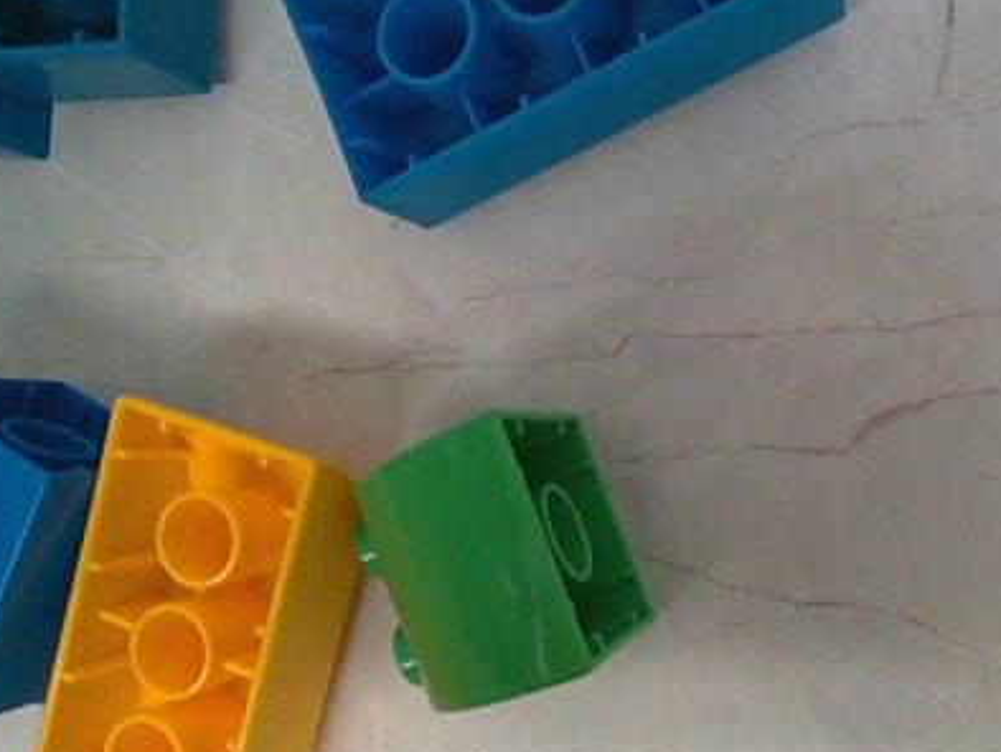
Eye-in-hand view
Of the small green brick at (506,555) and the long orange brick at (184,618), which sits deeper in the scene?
the long orange brick
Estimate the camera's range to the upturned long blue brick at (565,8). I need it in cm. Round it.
approx. 12 centimeters
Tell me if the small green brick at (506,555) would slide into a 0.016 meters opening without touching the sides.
no
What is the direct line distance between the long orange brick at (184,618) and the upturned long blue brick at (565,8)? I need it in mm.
approx. 94 millimeters
